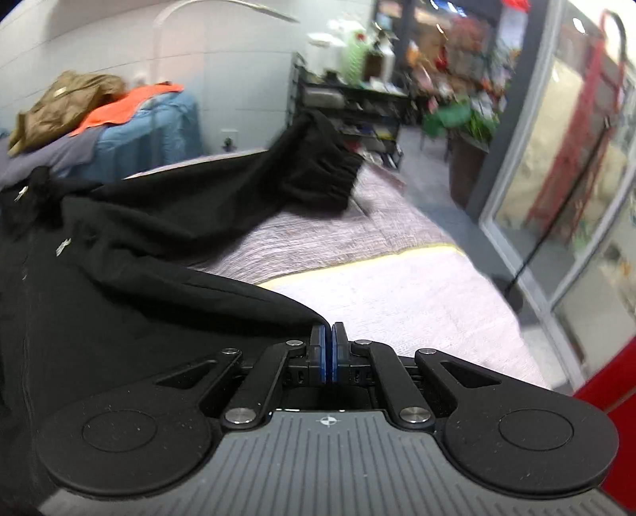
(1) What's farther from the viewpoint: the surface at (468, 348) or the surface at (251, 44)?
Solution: surface at (251, 44)
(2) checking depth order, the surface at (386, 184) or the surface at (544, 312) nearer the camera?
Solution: surface at (386, 184)
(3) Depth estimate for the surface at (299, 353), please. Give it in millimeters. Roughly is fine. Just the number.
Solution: 99
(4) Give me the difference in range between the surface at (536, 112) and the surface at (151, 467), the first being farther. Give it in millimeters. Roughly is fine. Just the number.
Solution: 1352
